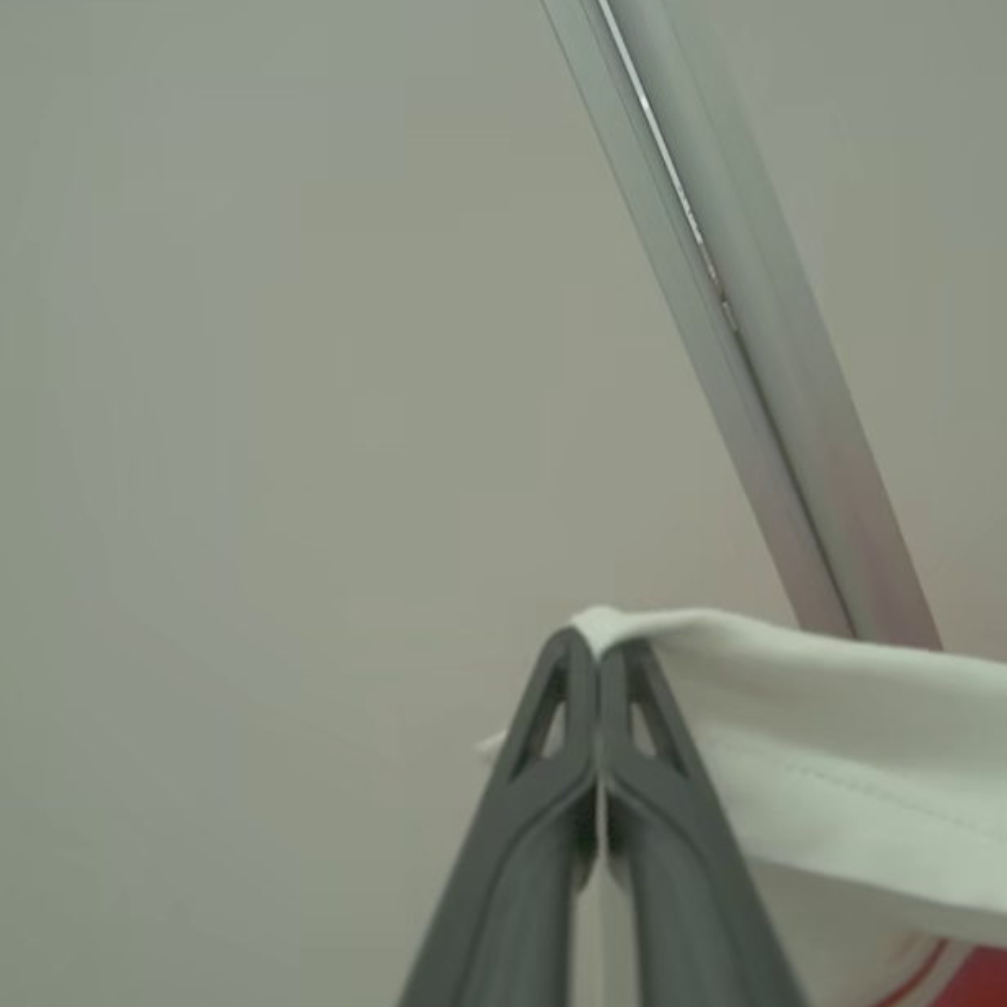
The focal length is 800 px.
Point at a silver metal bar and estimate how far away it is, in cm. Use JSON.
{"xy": [654, 82], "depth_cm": 35.7}
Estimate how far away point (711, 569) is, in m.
0.41
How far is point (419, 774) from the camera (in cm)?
36.3
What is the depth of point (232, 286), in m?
0.33
